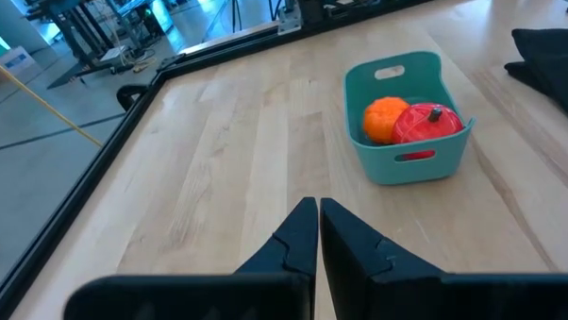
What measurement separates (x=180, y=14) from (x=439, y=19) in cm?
472.5

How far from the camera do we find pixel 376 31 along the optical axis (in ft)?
1.74

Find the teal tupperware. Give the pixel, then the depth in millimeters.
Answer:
(403,162), 254 millimeters

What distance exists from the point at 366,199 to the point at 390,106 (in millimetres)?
101

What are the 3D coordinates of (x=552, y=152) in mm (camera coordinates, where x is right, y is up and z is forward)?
(231, 6, 254)

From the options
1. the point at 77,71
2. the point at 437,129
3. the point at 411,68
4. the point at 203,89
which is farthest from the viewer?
the point at 77,71

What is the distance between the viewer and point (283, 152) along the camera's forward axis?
0.37 meters

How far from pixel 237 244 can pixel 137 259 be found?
11.3 centimetres

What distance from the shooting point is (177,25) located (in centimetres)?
406.7

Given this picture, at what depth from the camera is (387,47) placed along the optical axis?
1.566 ft

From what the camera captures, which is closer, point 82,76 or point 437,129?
point 437,129

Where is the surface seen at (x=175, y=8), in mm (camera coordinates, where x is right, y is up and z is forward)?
(-1669, 2350, 4749)

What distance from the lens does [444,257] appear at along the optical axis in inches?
8.73

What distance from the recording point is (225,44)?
2.231 ft

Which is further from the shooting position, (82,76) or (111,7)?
(82,76)

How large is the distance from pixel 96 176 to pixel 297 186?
32.6 centimetres

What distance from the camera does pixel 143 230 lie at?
347 mm

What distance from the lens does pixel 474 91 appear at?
0.34 metres
